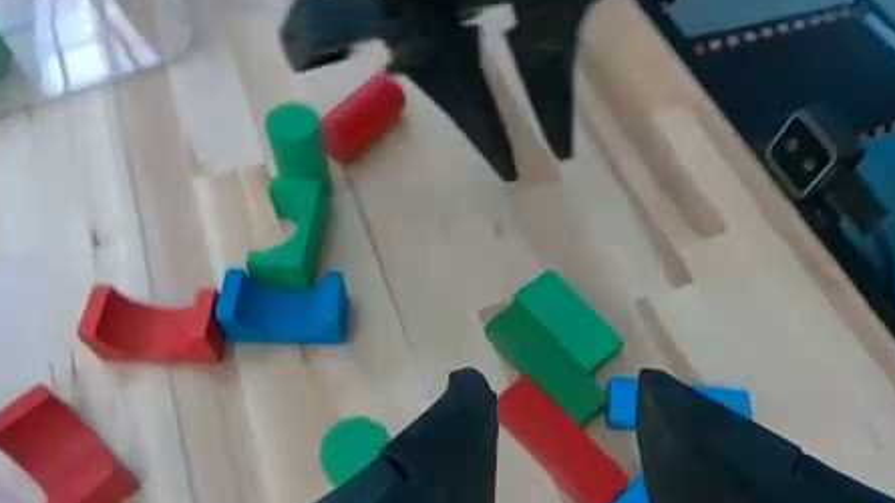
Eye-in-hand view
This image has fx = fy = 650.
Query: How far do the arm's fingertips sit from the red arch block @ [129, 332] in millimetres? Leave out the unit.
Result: 298
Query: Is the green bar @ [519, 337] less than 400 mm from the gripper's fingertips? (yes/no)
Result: Yes.
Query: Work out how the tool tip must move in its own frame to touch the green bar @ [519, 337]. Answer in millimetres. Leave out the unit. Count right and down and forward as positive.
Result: [-3, 88, 227]
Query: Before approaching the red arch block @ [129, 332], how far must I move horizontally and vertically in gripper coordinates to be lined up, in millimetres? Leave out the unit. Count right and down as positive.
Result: [-202, 76]
